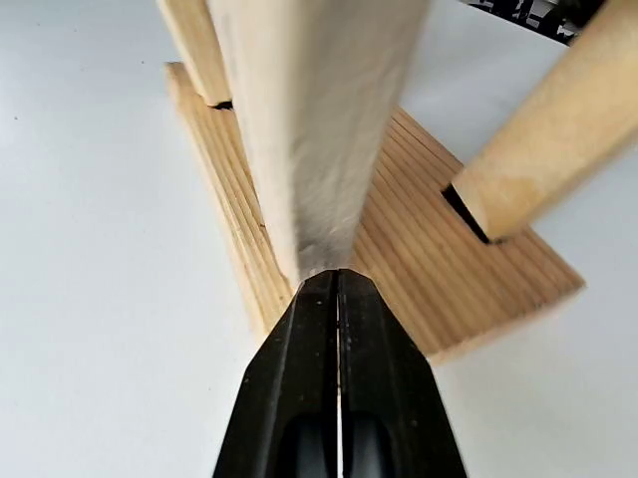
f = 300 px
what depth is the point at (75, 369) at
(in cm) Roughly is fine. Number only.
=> 10
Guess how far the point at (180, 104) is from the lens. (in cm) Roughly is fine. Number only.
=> 20
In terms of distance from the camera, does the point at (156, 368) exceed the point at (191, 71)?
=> nope
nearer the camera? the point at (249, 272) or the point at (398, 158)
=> point at (249, 272)
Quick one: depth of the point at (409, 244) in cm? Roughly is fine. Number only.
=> 15
